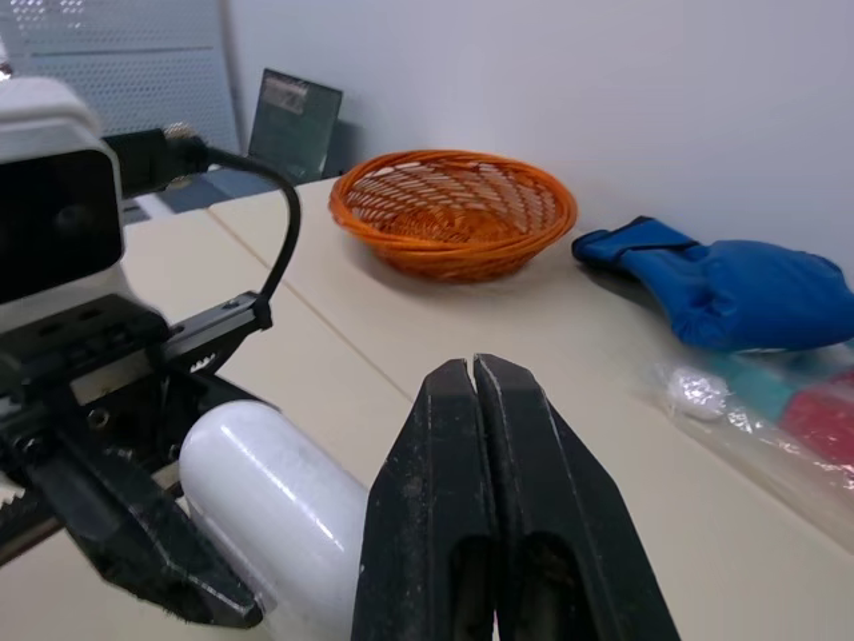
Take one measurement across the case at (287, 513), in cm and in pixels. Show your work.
Actual size ~ 2.6 cm
Edges: (236, 572), (334, 461)
Size in pixels = sqrt((334 - 236)**2 + (572 - 461)**2) = 148 px
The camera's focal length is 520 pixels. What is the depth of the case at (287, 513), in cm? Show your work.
Depth = focal length * actual size / size in pixels = 520 * 2.6 / 148 = 9.1 cm
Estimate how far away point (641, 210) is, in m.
0.63
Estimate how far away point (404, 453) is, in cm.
6.9
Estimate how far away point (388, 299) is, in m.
0.56
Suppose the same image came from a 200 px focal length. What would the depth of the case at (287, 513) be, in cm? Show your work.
Depth = focal length * actual size / size in pixels = 200 * 2.6 / 148 = 3.5 cm
